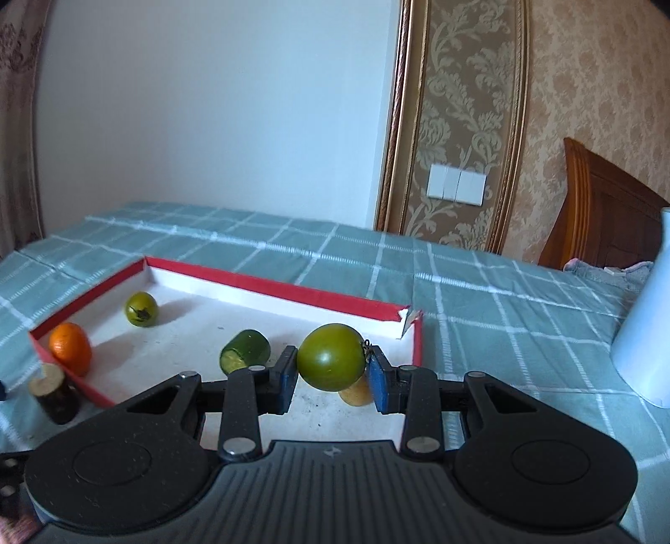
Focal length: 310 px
Which is nearer to us in this shot, pixel <385, 271> or pixel <94, 188>? pixel <385, 271>
Check: pixel <593, 198> nearer than 2 meters to camera? yes
What depth would a depth sensor at the camera report for pixel <584, 272>? 0.732 meters
Please determine how far apart pixel <385, 271> and pixel <593, 198> are. 0.873 meters
From the camera, how far is pixel <238, 122>? 0.746 meters
Of the two, pixel <449, 284> and pixel <504, 55>, which one is farther back? pixel <504, 55>
How far apart, point to point, are pixel <449, 284> and pixel <584, 272>? 0.688 meters
